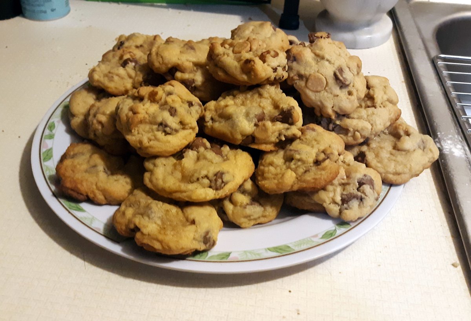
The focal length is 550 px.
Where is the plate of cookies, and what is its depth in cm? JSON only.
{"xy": [226, 151], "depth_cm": 39.3}
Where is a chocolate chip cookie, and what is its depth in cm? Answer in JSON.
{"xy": [198, 172], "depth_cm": 37.0}
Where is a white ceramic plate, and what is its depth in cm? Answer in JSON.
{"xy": [231, 241], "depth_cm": 37.3}
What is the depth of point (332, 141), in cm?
39.6
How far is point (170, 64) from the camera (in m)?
0.413
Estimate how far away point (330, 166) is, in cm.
38.3
